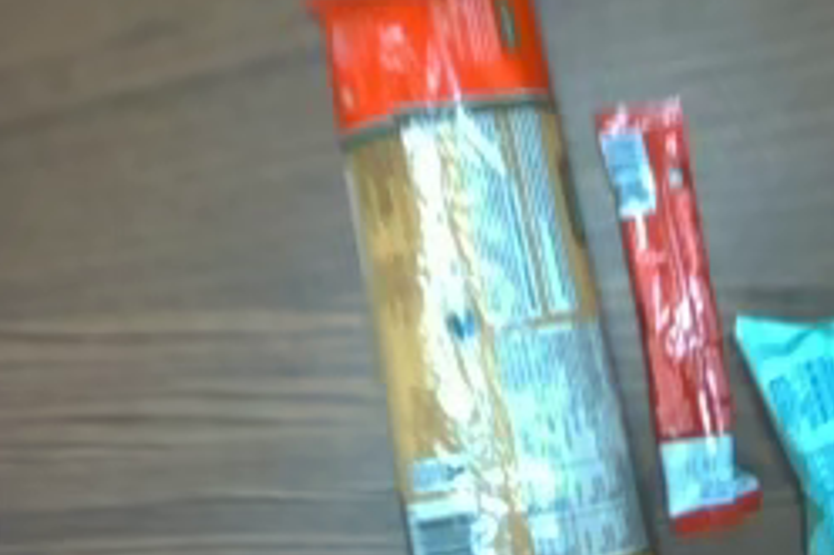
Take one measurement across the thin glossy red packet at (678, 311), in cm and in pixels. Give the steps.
Physical size ≈ 15.6 cm
Opposite edges: (639, 105), (719, 524)
Apparent size = √((719 - 639)² + (524 - 105)²) = 427 px
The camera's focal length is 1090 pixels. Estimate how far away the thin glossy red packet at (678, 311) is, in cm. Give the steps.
Depth = focal length · physical size / apparent size = 1090 · 15.6 / 427 = 39.8 cm
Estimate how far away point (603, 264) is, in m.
0.418
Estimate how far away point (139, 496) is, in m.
0.417
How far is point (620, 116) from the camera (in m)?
0.425
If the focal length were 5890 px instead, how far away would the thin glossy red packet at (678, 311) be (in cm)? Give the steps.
Depth = focal length · physical size / apparent size = 5890 · 15.6 / 427 = 215.2 cm
